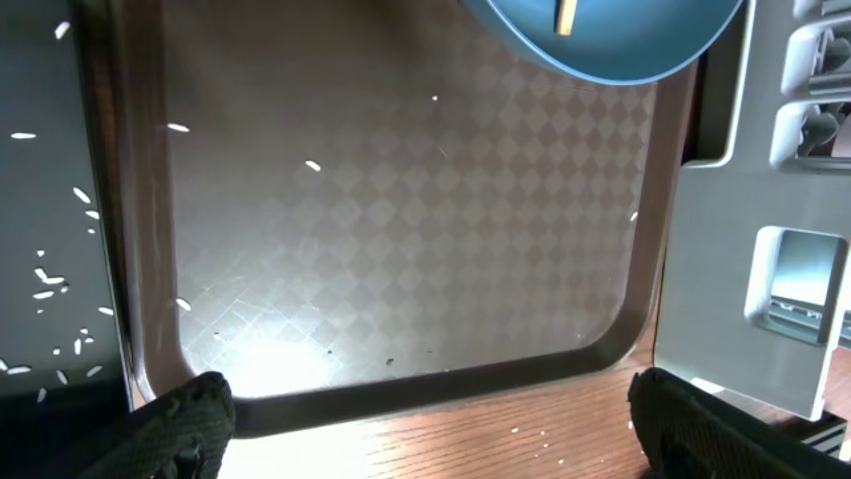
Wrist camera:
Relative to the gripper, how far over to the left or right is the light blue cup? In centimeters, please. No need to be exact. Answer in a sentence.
For the fingers to line up with the light blue cup, the hand should shift 11 cm to the right.

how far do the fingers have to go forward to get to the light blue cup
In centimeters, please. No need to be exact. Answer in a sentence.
Moving straight along its axis, the tool tip reaches the level of the light blue cup after 19 cm.

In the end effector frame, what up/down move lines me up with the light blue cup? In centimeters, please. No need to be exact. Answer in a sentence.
In the eye-in-hand camera, the up/down gap between the gripper's aim and the light blue cup is 7 cm up.

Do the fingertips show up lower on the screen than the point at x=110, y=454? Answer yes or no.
No.

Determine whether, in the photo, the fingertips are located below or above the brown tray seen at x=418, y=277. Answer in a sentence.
The fingertips appear below the brown tray seen at x=418, y=277 in the photo.

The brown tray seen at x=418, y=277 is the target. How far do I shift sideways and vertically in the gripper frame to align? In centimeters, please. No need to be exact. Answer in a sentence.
The gripper should go 1 cm to the left and 5 cm down.

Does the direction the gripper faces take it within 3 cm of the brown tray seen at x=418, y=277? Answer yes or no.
No.

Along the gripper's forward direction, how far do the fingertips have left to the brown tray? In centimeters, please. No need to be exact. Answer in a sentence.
The remaining forward travel before the fingers are even with the brown tray is 13 cm.

